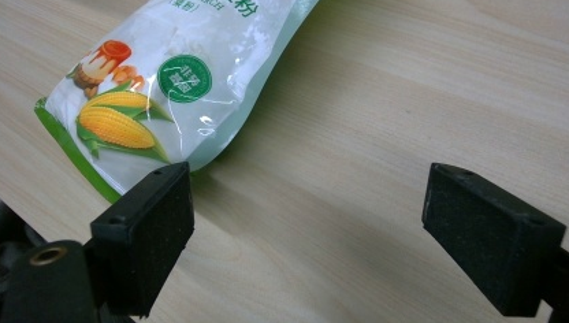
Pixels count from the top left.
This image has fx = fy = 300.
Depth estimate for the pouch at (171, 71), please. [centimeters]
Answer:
~14.1 cm.
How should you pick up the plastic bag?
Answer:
Grip it gently but securely around its filled body, without puncturing or tearing the plastic.
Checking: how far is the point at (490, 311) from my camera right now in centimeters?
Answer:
~12.6 cm.
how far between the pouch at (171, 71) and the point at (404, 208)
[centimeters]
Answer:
~13.0 cm.
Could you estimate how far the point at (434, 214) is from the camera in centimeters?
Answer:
~9.3 cm.
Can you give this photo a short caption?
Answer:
Corn starch-style bag near gripper jaws
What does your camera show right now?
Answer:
A white and green plastic bag with corn pictured on it lies on a pale wood-grain surface, with the two black jaws of your gripper in the foreground.
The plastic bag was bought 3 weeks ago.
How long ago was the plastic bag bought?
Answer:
3 weeks ago
